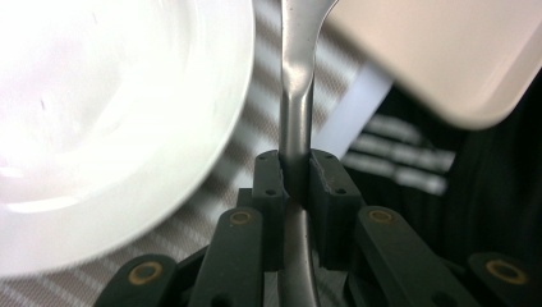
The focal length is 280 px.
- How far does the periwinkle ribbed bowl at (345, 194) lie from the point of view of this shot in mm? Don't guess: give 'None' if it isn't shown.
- None
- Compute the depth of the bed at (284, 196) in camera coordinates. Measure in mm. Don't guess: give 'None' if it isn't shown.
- None
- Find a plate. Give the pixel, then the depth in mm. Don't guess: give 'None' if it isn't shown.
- (96, 128), 142 millimeters
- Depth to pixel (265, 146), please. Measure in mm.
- About 158 millimeters.
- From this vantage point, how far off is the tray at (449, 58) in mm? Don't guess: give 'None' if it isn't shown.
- About 166 millimeters.
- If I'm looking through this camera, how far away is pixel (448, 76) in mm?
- About 166 millimeters.
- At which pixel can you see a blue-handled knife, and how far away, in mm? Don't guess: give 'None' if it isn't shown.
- None
